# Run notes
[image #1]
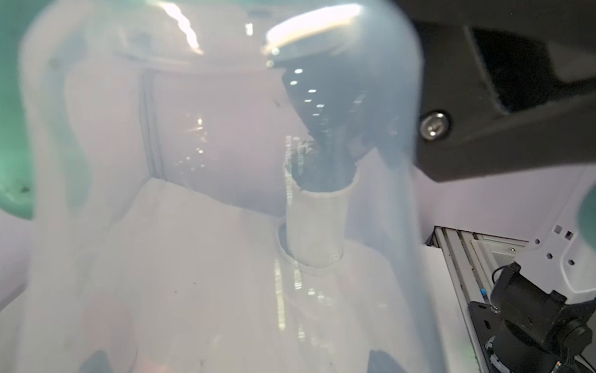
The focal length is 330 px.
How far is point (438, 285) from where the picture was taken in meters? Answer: 0.644 meters
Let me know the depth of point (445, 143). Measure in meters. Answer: 0.096 meters
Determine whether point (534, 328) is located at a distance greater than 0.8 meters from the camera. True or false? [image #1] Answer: false
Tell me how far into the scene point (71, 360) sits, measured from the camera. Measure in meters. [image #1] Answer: 0.065 meters
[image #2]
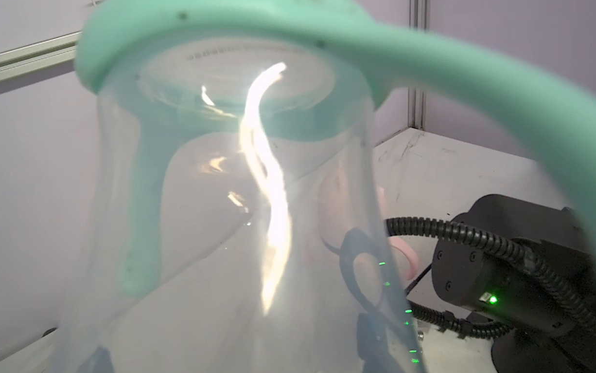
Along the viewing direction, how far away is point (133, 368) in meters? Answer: 0.092 meters
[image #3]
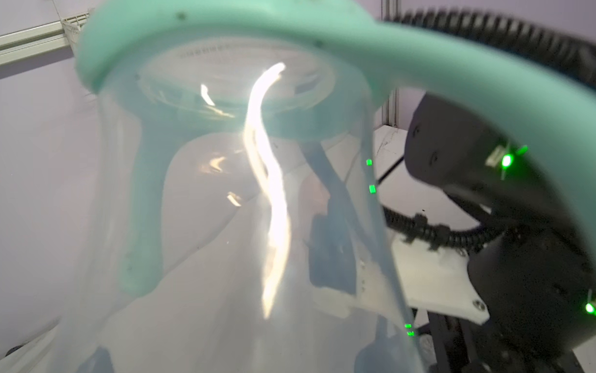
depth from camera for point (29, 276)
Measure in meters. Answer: 0.463 meters
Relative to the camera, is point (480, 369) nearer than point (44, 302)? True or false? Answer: true
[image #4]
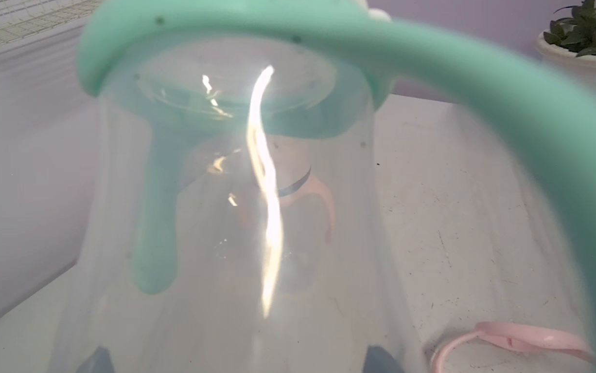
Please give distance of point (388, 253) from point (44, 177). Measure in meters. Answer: 0.486 meters
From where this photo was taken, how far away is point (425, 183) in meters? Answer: 0.528 meters
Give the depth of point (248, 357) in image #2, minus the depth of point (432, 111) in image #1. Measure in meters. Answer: 0.048 meters
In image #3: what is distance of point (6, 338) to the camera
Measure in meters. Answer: 0.468 meters
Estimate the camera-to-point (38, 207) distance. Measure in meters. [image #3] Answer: 0.444 meters
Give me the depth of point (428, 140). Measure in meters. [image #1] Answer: 0.098 meters
